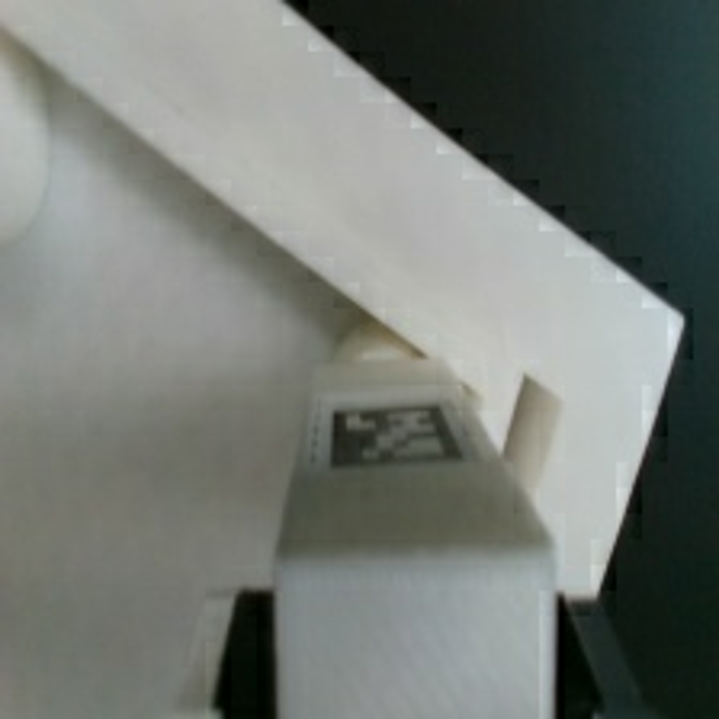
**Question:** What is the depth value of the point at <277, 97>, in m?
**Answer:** 0.106

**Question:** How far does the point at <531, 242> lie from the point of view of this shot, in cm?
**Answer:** 10.8

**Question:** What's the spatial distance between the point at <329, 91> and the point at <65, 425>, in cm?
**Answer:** 10.0

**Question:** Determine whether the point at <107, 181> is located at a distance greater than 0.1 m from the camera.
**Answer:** yes

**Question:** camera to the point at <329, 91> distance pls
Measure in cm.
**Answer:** 10.5

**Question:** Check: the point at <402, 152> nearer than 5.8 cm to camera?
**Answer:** no

